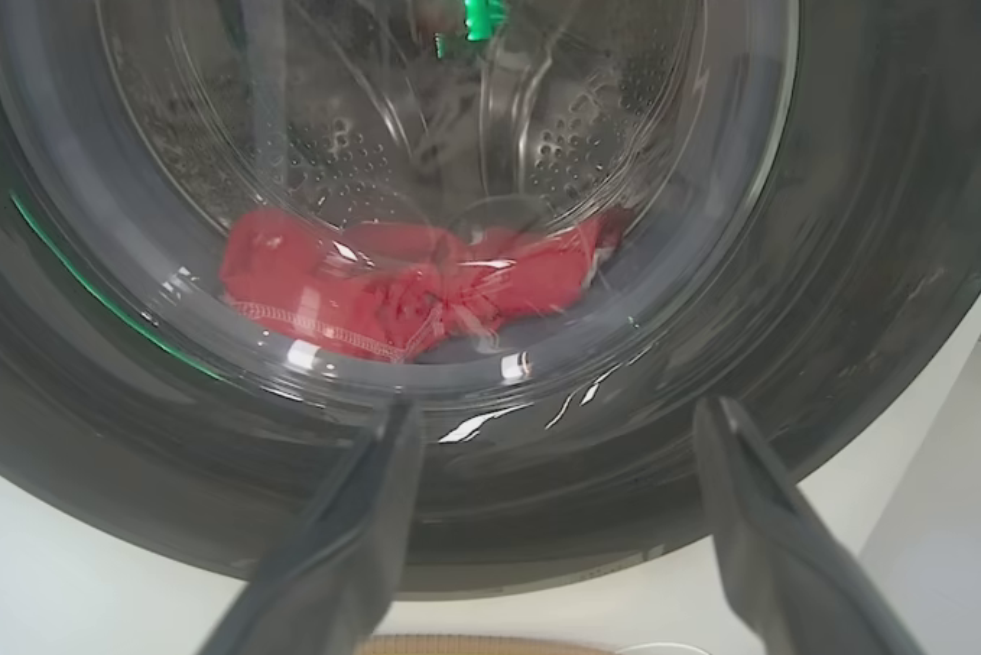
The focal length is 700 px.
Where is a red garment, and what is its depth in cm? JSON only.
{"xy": [367, 289], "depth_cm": 36.9}
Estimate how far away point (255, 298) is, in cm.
34.0
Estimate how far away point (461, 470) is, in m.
0.351
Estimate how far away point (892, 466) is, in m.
0.402
